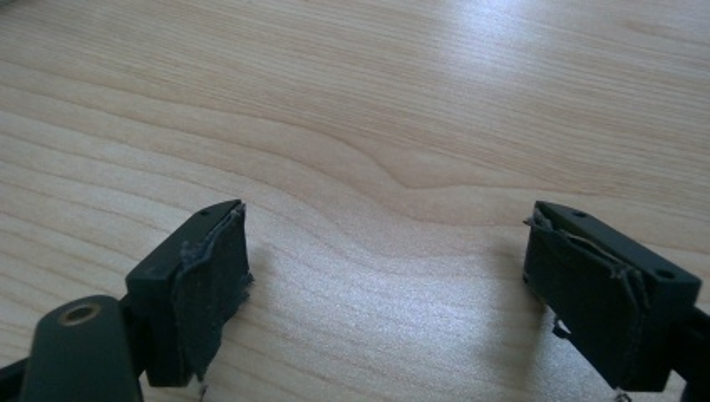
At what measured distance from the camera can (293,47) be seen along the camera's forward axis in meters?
0.151

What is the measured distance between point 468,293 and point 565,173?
5.7 centimetres

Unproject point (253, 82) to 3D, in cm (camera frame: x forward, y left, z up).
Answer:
(14.2, 3.9, 4.6)

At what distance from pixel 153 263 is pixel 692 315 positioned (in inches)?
3.89

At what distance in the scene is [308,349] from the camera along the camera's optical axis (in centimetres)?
9.5

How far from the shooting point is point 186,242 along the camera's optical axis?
0.075 m

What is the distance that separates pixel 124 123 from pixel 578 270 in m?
0.150

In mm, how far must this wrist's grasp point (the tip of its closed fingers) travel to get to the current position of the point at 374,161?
23

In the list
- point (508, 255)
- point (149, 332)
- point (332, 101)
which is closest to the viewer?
point (149, 332)

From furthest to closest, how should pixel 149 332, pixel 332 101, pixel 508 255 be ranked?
pixel 332 101 > pixel 508 255 > pixel 149 332

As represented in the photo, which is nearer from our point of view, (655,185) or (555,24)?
(655,185)

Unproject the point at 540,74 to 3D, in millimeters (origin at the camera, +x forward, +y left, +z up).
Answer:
(143, -73, 50)

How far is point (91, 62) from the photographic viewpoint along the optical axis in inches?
5.78

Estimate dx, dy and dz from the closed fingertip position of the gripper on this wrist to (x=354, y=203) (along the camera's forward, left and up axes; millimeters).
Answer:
(4, 9, 6)

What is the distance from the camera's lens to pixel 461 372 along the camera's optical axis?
0.304ft

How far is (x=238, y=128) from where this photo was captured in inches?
5.19

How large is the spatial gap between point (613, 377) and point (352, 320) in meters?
0.059

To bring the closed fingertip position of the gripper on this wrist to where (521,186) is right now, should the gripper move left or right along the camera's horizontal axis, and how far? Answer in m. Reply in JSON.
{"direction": "right", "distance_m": 0.046}

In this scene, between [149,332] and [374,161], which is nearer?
[149,332]

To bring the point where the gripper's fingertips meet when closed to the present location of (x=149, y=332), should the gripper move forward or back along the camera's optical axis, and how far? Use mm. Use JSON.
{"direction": "back", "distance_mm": 47}

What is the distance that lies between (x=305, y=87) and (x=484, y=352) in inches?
4.29

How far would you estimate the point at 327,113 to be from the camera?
13.5cm

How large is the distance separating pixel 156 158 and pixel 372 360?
0.098 meters

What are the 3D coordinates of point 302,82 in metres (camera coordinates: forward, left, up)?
(0.142, 0.020, 0.046)

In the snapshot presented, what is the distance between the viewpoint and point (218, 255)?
82 mm

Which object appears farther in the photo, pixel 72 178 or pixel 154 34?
pixel 154 34

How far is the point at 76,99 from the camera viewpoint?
0.137 meters
